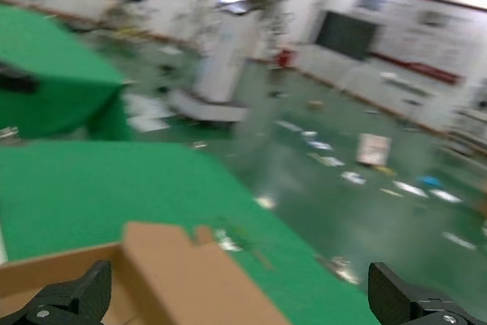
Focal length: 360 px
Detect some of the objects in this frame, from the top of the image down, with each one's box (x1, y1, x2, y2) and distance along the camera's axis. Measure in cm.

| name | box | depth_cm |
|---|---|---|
| black display screen | [314, 11, 379, 61] | 697.3 |
| red fire extinguisher | [277, 48, 296, 68] | 793.9 |
| brown cardboard box | [356, 134, 391, 166] | 409.8 |
| blue plastic object | [418, 175, 443, 187] | 410.6 |

